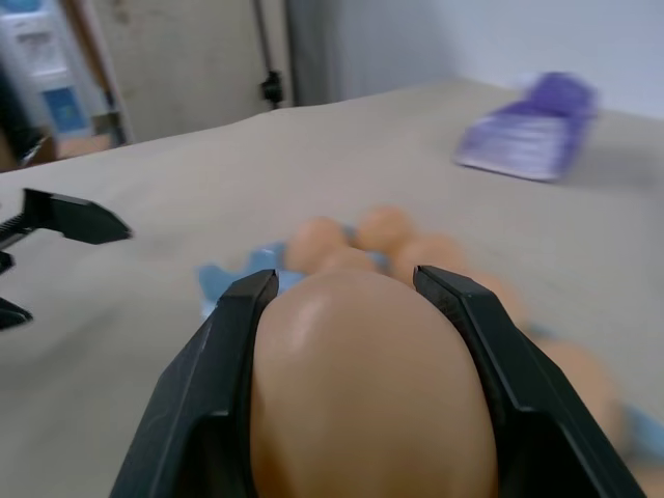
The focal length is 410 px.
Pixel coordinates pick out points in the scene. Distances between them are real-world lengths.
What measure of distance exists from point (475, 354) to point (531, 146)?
1.453 ft

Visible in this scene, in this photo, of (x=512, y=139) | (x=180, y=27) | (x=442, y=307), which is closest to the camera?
(x=442, y=307)

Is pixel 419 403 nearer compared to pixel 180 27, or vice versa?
pixel 419 403

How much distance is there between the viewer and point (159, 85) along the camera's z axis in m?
0.908

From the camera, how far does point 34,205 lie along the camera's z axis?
0.836 feet

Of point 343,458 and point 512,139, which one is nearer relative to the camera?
point 343,458

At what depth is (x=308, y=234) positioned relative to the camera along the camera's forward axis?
0.843 feet

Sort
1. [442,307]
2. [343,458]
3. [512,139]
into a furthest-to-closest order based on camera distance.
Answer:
[512,139] > [442,307] > [343,458]

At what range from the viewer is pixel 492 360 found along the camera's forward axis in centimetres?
6.3

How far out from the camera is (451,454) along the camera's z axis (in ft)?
0.188

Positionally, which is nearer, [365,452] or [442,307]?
[365,452]

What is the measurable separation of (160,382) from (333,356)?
0.087 ft

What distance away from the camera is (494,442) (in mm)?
60

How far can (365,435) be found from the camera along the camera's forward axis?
0.190 ft

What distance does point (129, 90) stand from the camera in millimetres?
893

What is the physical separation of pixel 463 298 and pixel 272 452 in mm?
42

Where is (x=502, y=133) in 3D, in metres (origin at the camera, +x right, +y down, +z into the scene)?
(0.195, -0.128, 0.451)

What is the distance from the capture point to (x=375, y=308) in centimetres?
6.8

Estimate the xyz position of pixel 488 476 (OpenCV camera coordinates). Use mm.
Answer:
(23, 33, 58)

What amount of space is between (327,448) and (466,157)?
47.0cm

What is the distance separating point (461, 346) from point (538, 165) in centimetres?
43.7

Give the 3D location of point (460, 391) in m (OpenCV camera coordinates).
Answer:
(0.020, 0.022, 0.061)
